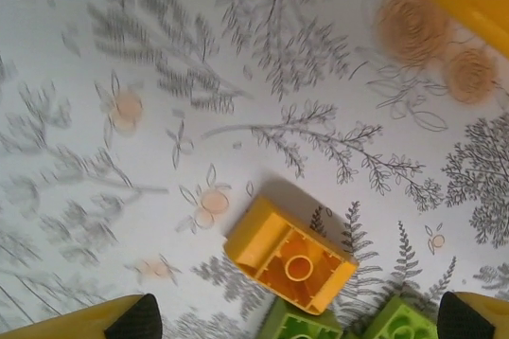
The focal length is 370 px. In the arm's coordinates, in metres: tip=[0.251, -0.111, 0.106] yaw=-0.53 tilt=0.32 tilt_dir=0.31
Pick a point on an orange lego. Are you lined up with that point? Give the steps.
Orange lego: pixel (274, 248)
Where the gripper would land: (260, 217)
Gap right in the picture ≈ 0.006 m
Gap up in the picture ≈ -0.014 m
Picture right, in the arm's axes = (cos(yaw), sin(yaw)) = (cos(-0.53), sin(-0.53)) = (0.863, -0.506)
Picture up, in the arm's axes = (-sin(yaw), cos(yaw)) = (0.506, 0.863)
Move = gap right × picture right + gap up × picture up = 0.006 × (0.863, -0.506) + (-0.014) × (0.506, 0.863) = (-0.002, -0.015) m
Goal = tip + move = (0.251, -0.111) + (-0.002, -0.015) = (0.249, -0.126) m
Distance to move = √((-0.002)² + (-0.015)²) = 0.015 m
Lined up (within 0.02 m)? 0.015 < 0.02, so yes
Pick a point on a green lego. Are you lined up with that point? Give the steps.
Green lego: pixel (400, 333)
Where the gripper would land: (260, 217)
Gap right in the picture ≈ 0.078 m
Gap up in the picture ≈ -0.078 m
Picture right, in the arm's axes = (cos(yaw), sin(yaw)) = (cos(-0.53), sin(-0.53)) = (0.863, -0.506)
Picture up, in the arm's axes = (-sin(yaw), cos(yaw)) = (0.506, 0.863)
Move = gap right × picture right + gap up × picture up = 0.078 × (0.863, -0.506) + (-0.078) × (0.506, 0.863) = (0.028, -0.107) m
Goal = tip + move = (0.251, -0.111) + (0.028, -0.107) = (0.279, -0.218) m
Distance to move = √(0.028² + (-0.107)²) = 0.111 m
Lined up (within 0.02 m)? 0.111 ≥ 0.02, so no
